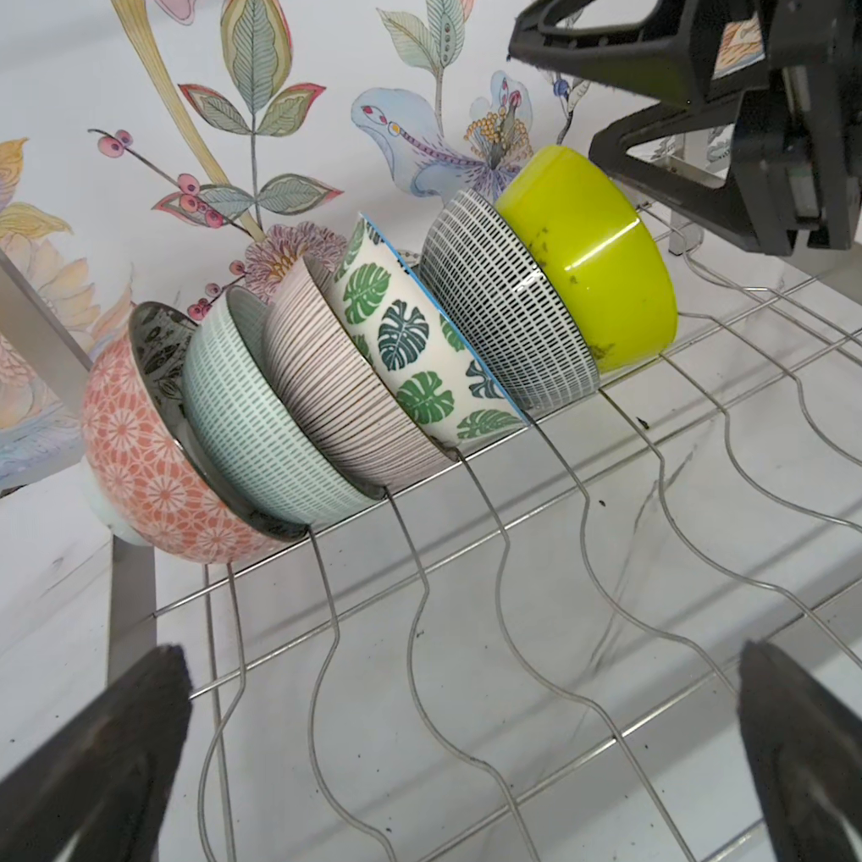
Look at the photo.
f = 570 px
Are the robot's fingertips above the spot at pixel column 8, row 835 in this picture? yes
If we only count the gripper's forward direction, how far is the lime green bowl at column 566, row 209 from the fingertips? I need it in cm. ~18.4 centimeters
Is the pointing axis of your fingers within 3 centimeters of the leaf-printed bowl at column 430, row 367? yes
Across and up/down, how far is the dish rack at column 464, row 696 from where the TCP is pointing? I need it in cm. 0.2 centimeters to the right, then 13.6 centimeters down
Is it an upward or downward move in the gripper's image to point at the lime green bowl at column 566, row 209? up
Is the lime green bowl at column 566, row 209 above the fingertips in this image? yes
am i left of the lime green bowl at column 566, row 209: yes
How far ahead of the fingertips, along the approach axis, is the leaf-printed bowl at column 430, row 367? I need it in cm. ~13.6 centimeters
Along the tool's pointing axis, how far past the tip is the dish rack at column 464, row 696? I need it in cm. ~9.1 centimeters
